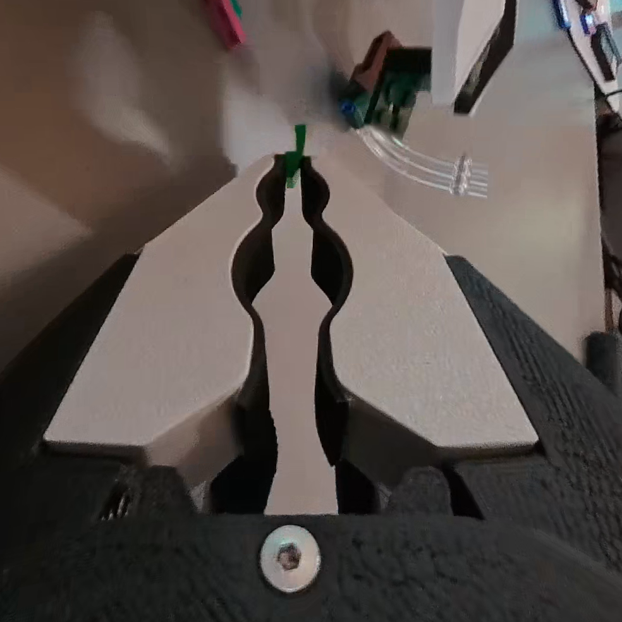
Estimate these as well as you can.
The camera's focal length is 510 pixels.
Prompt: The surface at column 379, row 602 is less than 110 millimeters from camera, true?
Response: Yes.

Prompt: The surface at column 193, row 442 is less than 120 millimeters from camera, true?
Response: Yes.

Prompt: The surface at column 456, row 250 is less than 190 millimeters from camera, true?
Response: No.

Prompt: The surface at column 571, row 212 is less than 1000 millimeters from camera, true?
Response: Yes.

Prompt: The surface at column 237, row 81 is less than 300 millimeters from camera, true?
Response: Yes.

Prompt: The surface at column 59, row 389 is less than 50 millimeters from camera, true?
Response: No.

